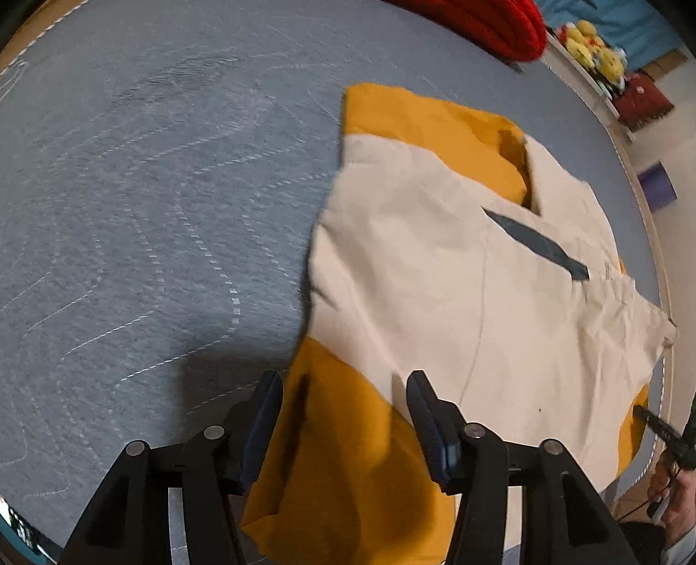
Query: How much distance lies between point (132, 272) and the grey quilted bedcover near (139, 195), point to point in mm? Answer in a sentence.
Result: Point (132, 272) and the grey quilted bedcover near (139, 195) sit about 63mm from each other.
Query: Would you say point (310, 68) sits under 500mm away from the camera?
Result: Yes
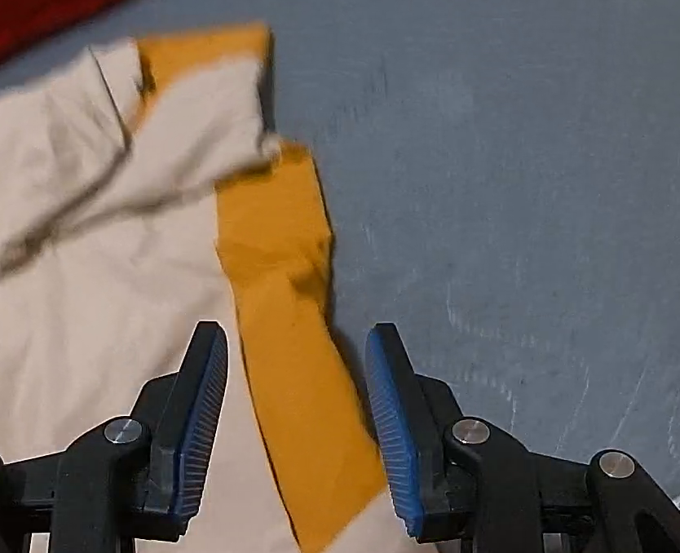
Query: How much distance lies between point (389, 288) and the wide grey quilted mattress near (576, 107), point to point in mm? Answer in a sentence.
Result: Point (389, 288) and the wide grey quilted mattress near (576, 107) sit about 270mm from each other.
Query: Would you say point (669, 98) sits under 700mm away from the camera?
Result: Yes
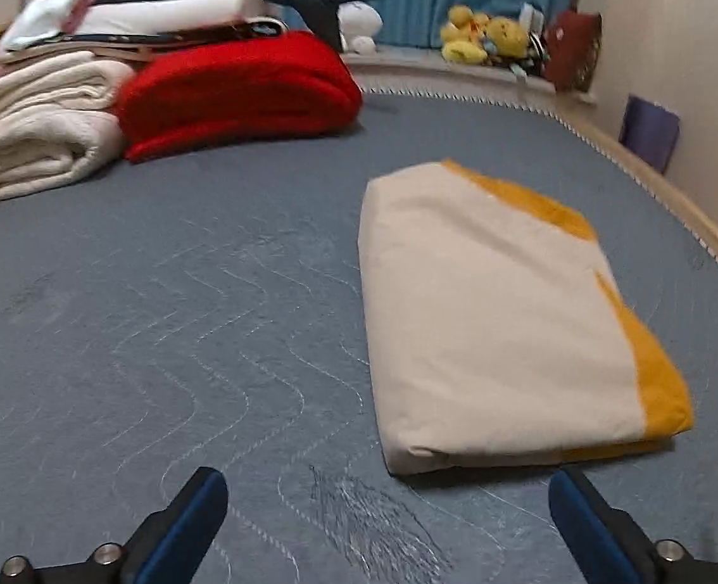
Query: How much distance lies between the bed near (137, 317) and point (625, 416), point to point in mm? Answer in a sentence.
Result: The bed near (137, 317) and point (625, 416) sit about 533mm from each other.
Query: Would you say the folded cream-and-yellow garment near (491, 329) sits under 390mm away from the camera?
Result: Yes
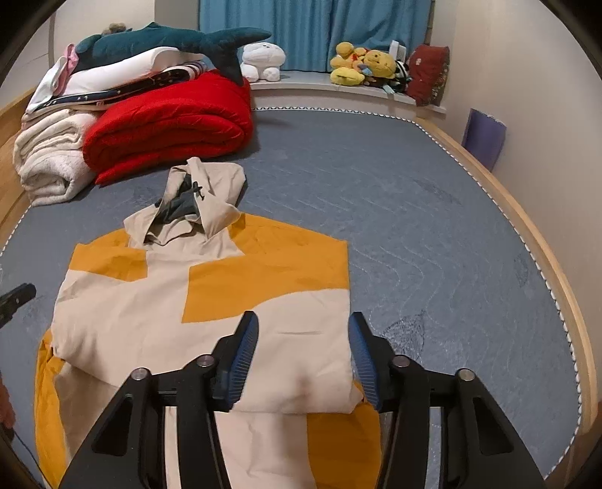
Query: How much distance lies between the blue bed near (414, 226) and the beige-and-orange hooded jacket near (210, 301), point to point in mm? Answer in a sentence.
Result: The blue bed near (414, 226) and the beige-and-orange hooded jacket near (210, 301) sit about 424mm from each other.
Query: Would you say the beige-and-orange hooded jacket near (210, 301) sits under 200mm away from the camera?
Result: No
